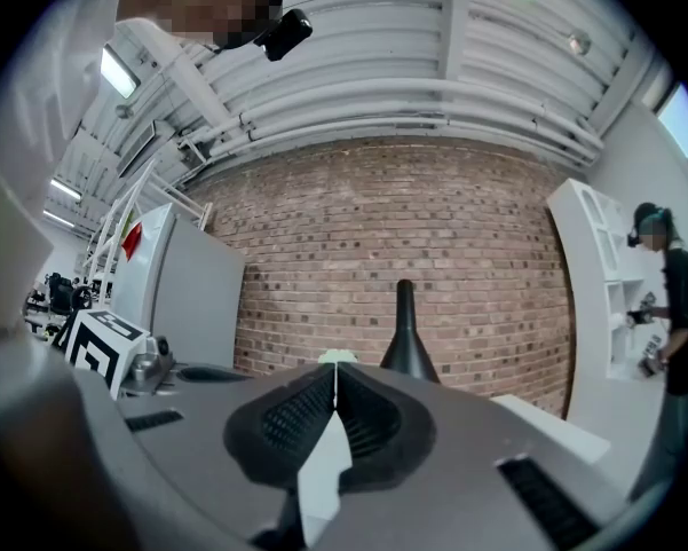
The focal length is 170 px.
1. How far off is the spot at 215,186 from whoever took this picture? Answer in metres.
~1.307 m
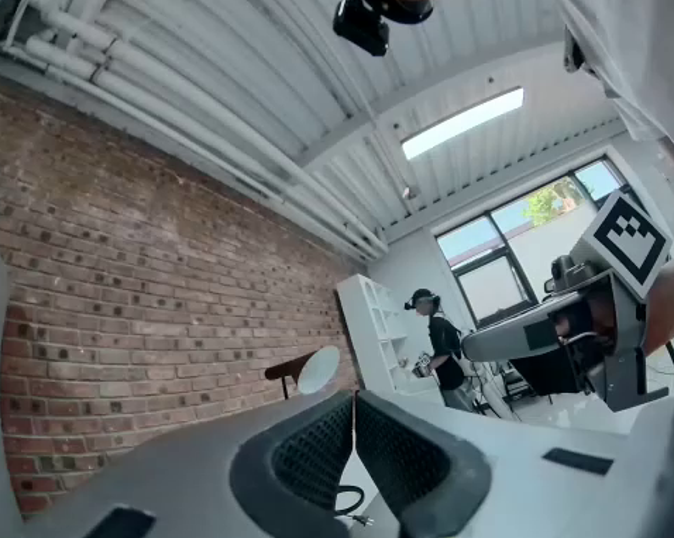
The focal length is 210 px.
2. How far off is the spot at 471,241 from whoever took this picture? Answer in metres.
~2.913 m
